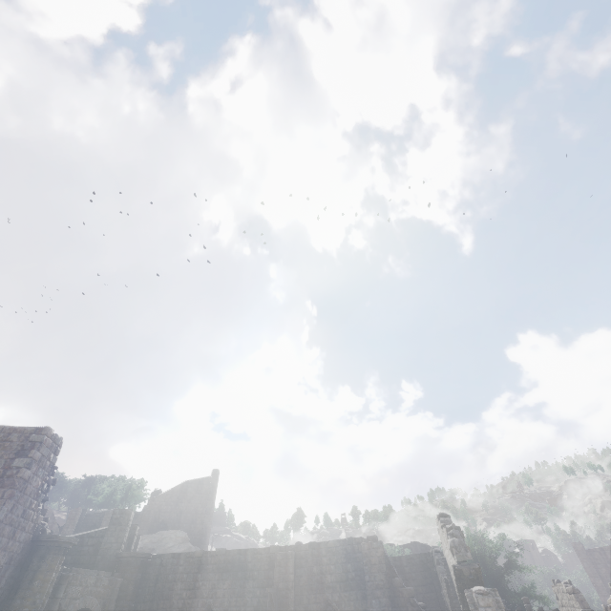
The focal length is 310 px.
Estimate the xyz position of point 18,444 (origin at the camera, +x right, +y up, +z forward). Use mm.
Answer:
(-14482, -7012, 15422)

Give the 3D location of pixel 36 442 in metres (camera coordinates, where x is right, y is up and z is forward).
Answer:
(-13.72, -6.99, 15.59)

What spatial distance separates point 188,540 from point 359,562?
37284mm

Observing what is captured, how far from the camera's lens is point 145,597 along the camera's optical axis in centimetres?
1991

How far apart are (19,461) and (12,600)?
6191mm

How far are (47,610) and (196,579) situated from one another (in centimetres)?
798

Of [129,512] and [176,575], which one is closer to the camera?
[176,575]

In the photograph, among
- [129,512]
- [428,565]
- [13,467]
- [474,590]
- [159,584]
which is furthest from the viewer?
[428,565]

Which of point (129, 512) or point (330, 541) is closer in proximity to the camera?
point (330, 541)

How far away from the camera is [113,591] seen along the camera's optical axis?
19.0 metres

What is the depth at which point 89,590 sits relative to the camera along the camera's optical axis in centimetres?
1755

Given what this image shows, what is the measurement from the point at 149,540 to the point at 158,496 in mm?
7204

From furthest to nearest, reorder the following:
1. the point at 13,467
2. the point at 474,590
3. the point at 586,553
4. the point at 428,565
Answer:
the point at 586,553
the point at 428,565
the point at 13,467
the point at 474,590

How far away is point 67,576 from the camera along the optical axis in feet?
53.4

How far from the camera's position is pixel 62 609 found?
15992mm

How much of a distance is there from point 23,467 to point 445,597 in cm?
2703

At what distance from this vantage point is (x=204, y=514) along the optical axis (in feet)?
168

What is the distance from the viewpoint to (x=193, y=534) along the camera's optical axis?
4884 centimetres

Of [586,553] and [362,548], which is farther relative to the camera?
[586,553]

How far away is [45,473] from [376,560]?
757 inches

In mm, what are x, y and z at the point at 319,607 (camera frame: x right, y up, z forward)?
(801, -17494, 17688)

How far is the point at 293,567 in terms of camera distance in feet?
62.2

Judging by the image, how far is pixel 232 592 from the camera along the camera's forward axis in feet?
62.8
